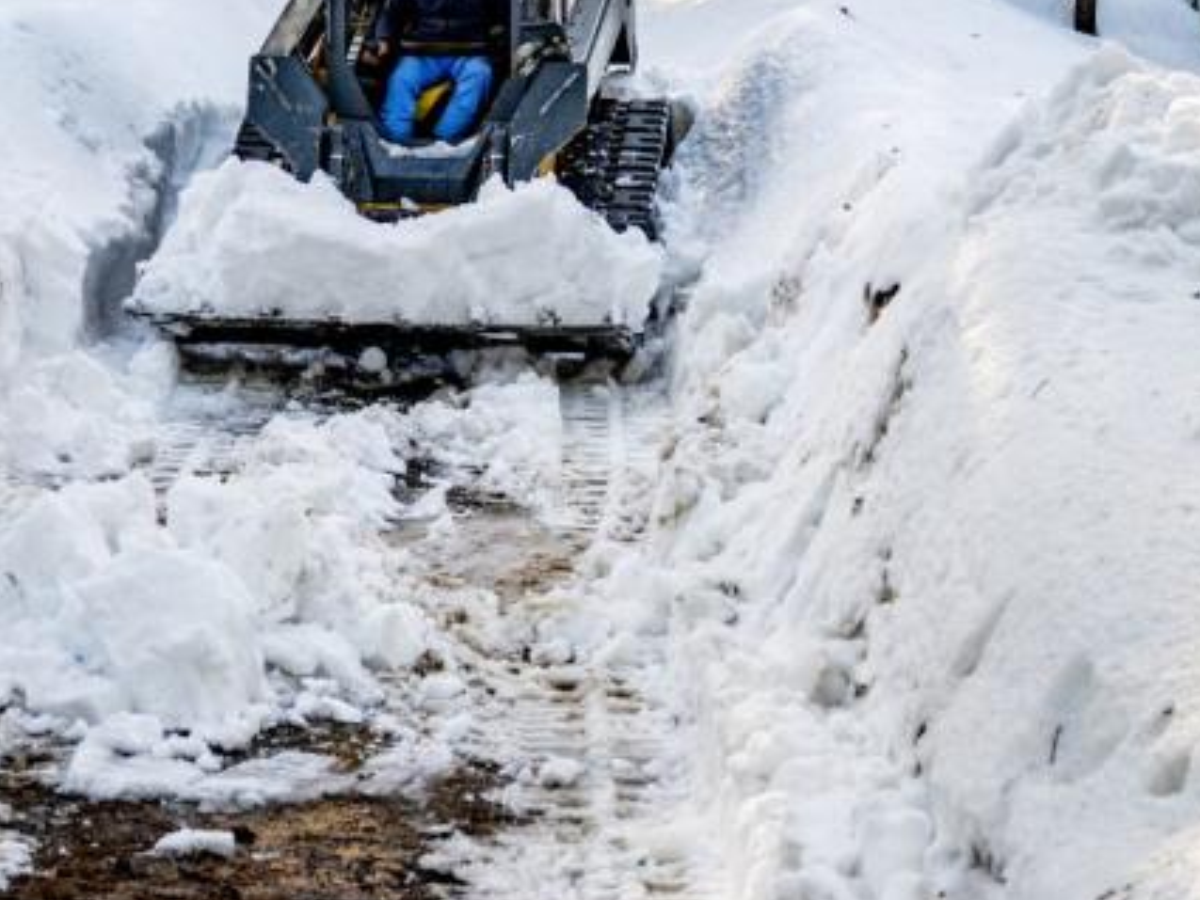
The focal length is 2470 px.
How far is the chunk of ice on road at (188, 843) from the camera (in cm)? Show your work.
Edges: (151, 846), (238, 845)
True span ≈ 20.4 cm
Span in the image = √((238 − 151)² + (846 − 845)²) = 87 px
Depth = focal length × true span ÷ span in the image = 2470 × 20.4 ÷ 87 = 579.2 cm
